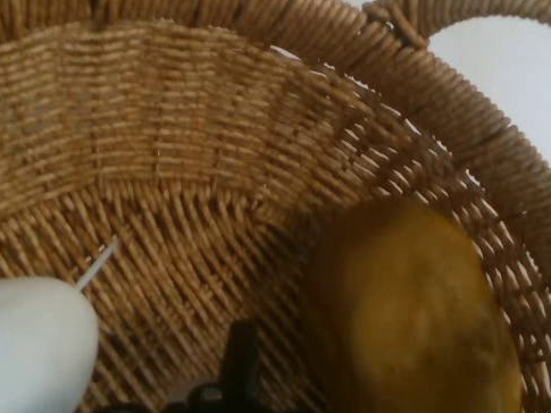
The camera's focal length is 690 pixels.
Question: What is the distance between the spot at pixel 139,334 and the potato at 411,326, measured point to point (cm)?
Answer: About 8.9 cm, straight-line.

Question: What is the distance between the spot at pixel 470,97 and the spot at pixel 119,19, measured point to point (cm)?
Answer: About 10.7 cm, straight-line.

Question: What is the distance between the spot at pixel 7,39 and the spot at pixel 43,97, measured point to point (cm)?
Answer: About 2.4 cm, straight-line.

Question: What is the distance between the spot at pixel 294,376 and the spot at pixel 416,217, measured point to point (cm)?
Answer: About 7.1 cm, straight-line.

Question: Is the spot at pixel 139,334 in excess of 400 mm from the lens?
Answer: No

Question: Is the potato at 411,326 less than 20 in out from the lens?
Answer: Yes

